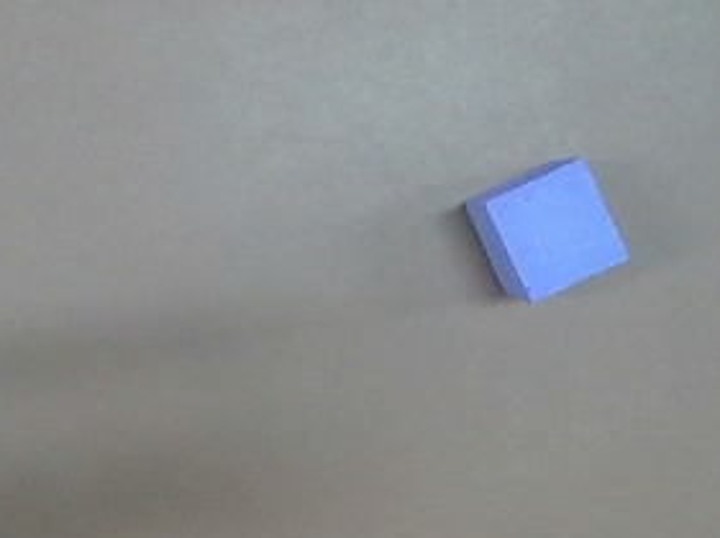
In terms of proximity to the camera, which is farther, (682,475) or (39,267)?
(682,475)

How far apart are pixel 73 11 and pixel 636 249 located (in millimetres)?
362

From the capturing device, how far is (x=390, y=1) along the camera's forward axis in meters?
0.588

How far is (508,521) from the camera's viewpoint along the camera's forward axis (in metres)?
0.622

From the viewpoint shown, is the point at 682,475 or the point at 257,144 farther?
the point at 682,475

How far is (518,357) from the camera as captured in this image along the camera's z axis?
61.3 centimetres

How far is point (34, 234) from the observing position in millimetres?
581

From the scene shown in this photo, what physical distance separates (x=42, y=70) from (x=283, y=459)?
0.899 ft

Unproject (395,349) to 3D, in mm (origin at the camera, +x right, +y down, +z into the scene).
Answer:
(21, 50, 606)

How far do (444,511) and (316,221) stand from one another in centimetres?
19.7

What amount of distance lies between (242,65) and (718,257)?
0.307m

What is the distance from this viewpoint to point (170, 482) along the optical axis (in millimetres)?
601

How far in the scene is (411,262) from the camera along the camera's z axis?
1.976ft

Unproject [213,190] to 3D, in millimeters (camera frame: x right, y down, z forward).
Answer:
(-88, -46, 588)

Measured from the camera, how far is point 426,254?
0.603 metres

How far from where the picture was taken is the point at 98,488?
0.597m

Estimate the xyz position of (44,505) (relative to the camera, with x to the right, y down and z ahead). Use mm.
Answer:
(-197, 148, 595)

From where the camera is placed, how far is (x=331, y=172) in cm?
59.3

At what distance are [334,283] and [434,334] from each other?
0.068 m

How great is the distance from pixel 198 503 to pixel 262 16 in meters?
0.296
